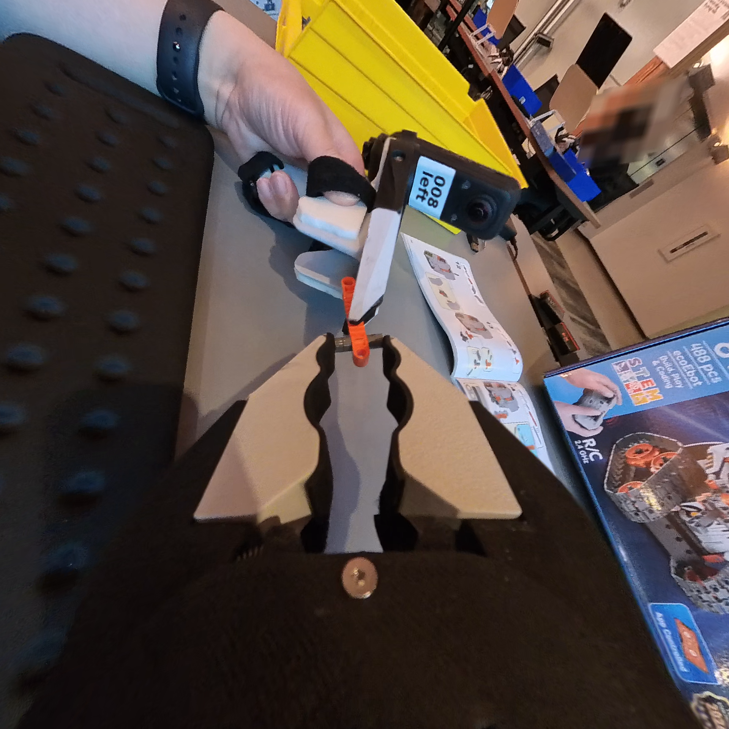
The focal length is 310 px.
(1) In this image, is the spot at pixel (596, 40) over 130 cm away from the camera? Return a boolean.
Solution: True
